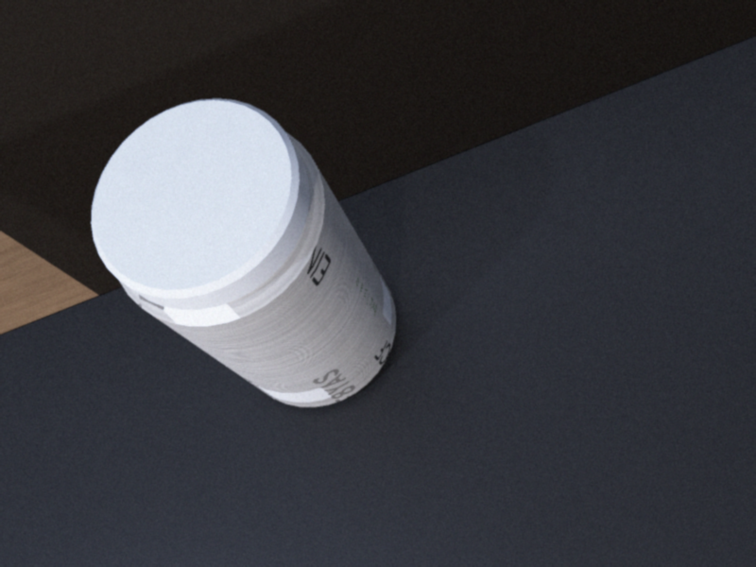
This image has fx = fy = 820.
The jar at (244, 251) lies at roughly 25 cm from the camera.
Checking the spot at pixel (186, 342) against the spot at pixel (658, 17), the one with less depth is the spot at pixel (186, 342).
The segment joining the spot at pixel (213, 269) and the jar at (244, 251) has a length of 1 cm.
